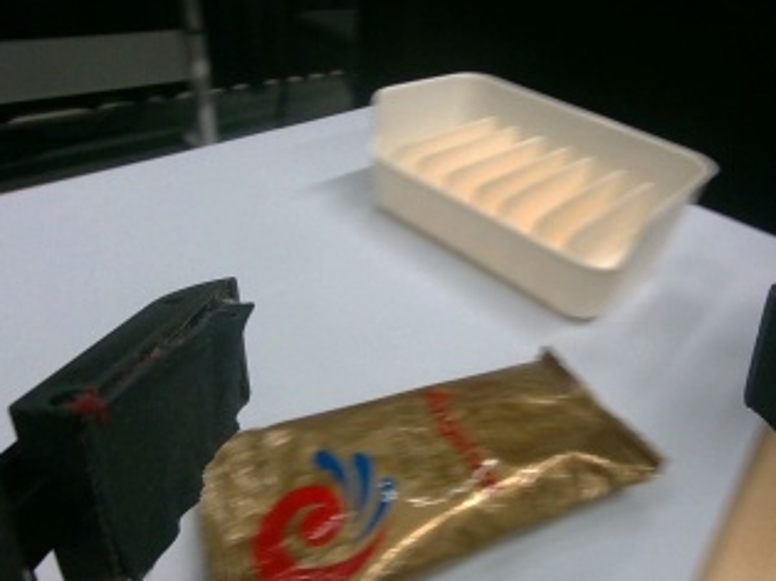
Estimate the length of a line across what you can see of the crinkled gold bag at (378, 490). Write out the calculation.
True size ≈ 19.0 cm
Edge pixels: (206, 535), (623, 428)
Size in pixels = √((623 - 206)² + (535 - 428)²) = 431 px
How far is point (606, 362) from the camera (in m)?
0.336
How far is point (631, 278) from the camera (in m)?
0.371
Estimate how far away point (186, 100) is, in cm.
221.1
